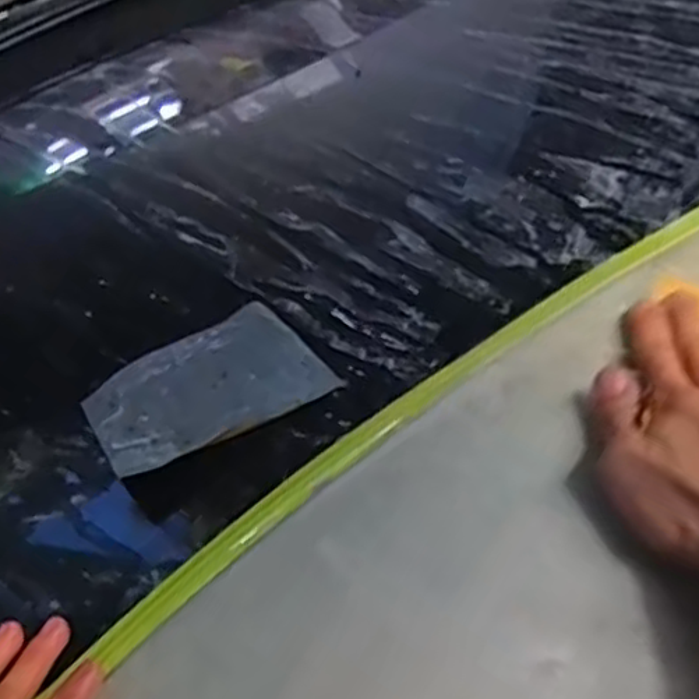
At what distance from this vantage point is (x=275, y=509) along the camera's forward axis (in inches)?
17.29

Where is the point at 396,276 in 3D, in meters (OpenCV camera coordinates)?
(0.028, -0.047, 0.567)

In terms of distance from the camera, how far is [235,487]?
455 mm

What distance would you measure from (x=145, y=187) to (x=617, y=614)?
21.29 inches

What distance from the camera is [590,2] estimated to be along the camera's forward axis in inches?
35.05

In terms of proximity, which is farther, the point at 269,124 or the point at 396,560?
the point at 269,124

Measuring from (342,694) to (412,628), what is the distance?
0.043 meters

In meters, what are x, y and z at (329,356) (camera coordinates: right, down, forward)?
(-0.014, 0.005, 0.518)

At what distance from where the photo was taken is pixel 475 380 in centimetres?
47.9

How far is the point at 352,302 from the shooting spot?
21.82 inches

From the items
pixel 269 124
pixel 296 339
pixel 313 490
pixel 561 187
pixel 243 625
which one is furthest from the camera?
pixel 269 124

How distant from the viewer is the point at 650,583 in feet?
1.301

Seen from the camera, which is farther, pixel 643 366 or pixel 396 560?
pixel 643 366

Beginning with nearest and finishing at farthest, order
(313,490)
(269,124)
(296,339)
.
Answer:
(313,490) → (296,339) → (269,124)

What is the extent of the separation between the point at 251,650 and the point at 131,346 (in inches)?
10.43

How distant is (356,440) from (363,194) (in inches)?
10.01

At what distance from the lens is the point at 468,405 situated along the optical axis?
0.466 m

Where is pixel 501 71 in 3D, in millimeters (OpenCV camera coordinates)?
(127, -240, 780)

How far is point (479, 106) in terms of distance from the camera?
738mm

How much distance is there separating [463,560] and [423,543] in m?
0.020

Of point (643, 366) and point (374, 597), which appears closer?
point (374, 597)

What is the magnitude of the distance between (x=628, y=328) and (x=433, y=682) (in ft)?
0.729

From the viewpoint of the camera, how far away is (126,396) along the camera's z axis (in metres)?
0.522
